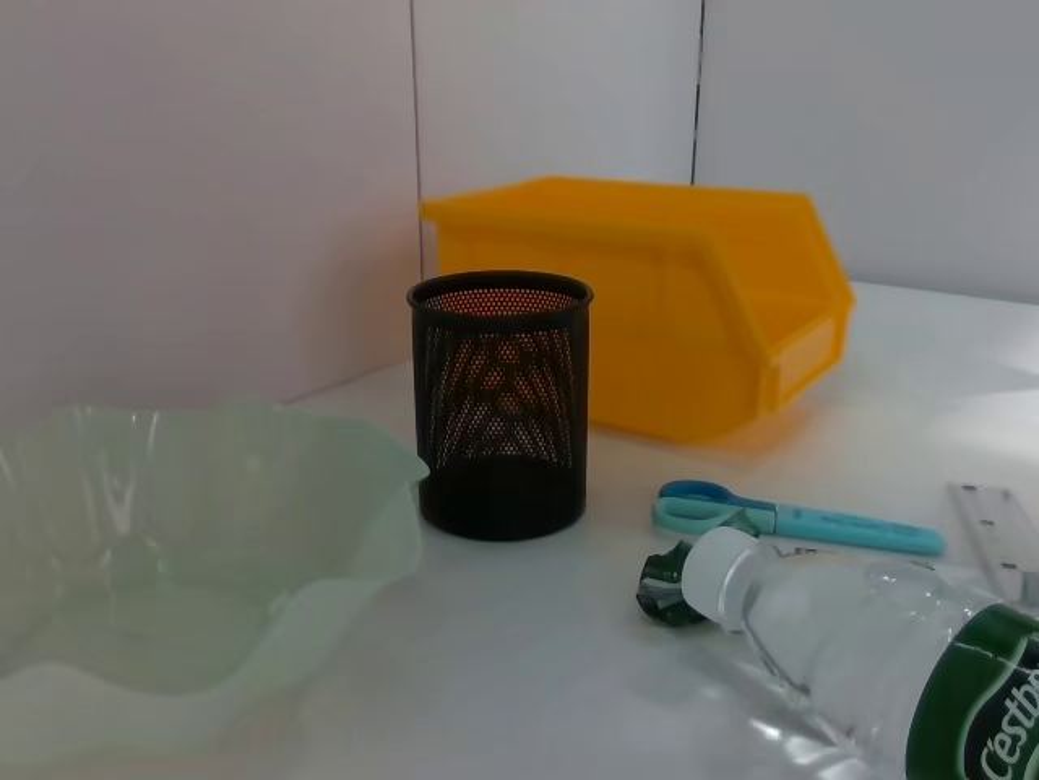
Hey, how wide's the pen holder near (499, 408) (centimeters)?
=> 7.5 centimeters
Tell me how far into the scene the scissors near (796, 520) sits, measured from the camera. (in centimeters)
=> 43.1 centimeters
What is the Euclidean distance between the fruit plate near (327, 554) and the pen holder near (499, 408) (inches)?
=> 3.7 inches
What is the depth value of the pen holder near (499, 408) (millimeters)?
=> 410 millimeters
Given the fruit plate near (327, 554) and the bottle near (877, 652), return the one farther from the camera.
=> the fruit plate
